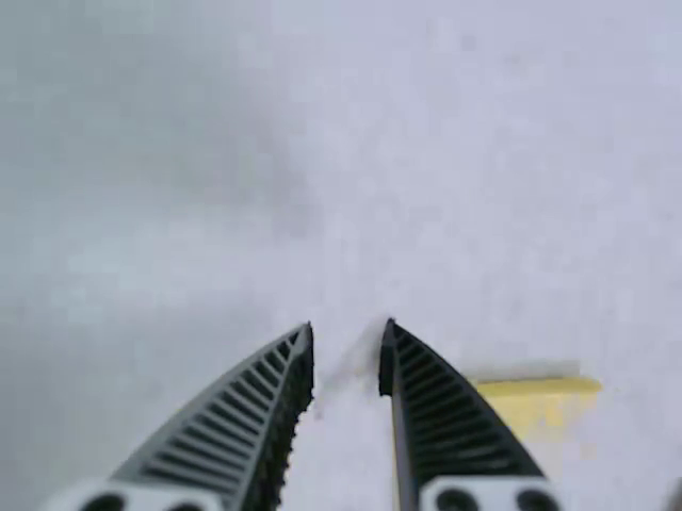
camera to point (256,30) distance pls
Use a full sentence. Measured from the camera, point (256,30) is 13.7 cm away.
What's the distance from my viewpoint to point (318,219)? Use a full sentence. Point (318,219) appears at a camera distance of 15.2 cm.
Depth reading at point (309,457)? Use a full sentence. Looking through the camera, point (309,457) is about 17.8 cm away.
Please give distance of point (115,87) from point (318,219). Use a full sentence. Point (318,219) lies at a distance from point (115,87) of about 7.1 cm.
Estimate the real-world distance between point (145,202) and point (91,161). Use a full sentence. A string stretched from point (145,202) to point (91,161) would measure 2.0 cm.
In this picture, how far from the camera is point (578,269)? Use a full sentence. The distance from the camera to point (578,269) is 15.8 cm.
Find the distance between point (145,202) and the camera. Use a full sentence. From the viewpoint of this photo, point (145,202) is 15.1 cm away.
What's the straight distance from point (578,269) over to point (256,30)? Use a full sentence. Point (578,269) and point (256,30) sit about 12.4 cm from each other.
